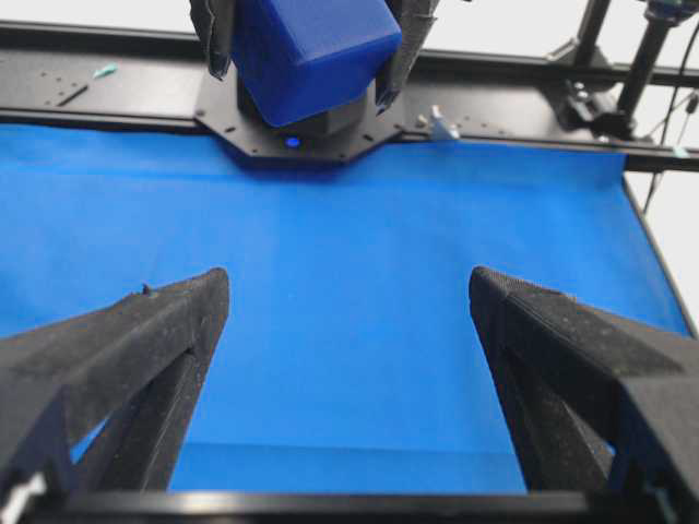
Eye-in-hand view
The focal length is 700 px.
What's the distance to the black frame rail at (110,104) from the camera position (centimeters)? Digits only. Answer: 69.5
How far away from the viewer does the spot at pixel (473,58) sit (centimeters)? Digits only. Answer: 79.0
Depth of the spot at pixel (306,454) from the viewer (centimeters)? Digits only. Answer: 43.5
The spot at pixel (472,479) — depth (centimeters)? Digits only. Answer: 43.2
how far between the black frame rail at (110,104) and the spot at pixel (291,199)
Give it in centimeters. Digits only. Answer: 22.9
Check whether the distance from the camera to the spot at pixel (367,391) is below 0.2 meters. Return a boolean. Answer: False
